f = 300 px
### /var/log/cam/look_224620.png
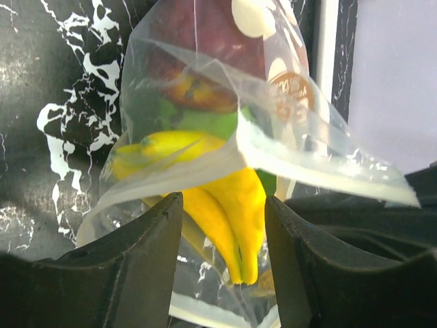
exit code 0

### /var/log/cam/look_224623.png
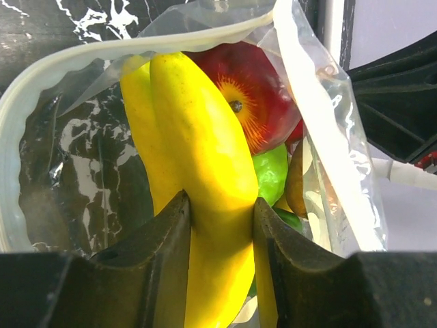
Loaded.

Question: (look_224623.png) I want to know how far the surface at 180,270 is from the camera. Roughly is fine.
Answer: 107 mm

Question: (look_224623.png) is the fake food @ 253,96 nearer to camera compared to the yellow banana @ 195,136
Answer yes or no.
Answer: no

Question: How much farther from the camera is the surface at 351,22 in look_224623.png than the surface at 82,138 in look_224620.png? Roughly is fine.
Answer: 313 mm

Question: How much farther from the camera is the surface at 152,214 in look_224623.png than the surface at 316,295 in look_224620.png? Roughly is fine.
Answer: 158 mm

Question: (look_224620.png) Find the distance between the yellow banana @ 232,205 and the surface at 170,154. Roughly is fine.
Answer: 97 mm

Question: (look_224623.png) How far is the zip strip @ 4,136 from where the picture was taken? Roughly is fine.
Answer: 134 mm

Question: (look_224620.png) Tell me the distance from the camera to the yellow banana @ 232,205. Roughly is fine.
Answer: 226 mm

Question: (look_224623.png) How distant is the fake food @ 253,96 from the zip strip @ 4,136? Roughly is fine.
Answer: 116 mm

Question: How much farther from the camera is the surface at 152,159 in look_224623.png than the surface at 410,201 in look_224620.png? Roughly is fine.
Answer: 20 mm

